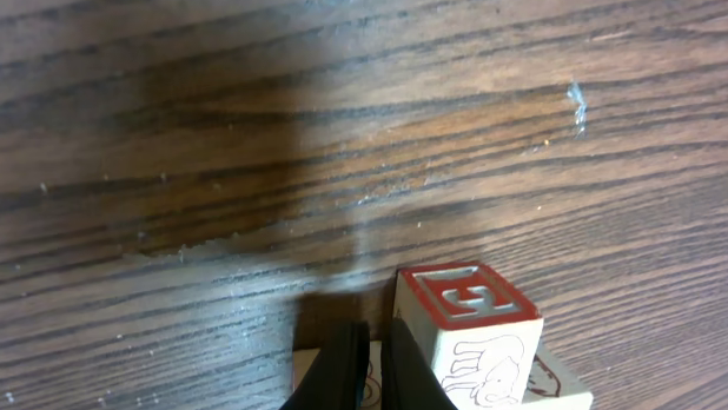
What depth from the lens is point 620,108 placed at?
4.61 inches

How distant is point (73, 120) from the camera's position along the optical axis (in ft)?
0.262

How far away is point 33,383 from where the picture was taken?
9.7 centimetres

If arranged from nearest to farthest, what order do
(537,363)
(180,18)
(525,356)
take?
(180,18), (525,356), (537,363)

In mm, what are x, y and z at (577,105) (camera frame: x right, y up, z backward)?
(63, 29, -112)

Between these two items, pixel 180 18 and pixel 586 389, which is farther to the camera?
pixel 586 389

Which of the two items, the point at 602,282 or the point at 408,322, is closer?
the point at 408,322

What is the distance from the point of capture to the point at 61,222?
0.282ft

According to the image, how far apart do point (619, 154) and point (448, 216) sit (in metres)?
0.062

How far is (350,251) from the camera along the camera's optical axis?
0.109 metres

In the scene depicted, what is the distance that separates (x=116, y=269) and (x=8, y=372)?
0.039m

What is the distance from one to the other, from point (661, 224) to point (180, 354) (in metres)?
0.168

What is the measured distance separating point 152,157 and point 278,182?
29 mm

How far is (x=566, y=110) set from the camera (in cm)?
11.2

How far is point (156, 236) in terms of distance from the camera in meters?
0.093

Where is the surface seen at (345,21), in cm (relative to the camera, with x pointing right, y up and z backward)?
(-0.4, 4.2, -8.8)

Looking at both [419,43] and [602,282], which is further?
[602,282]

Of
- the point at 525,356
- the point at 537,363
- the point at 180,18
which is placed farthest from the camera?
the point at 537,363

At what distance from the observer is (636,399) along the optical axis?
7.03 inches

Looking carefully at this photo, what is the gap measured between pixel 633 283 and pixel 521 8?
11.5 centimetres

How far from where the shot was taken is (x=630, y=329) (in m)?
0.158

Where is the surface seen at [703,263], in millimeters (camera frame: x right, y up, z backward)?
(139, -24, -156)
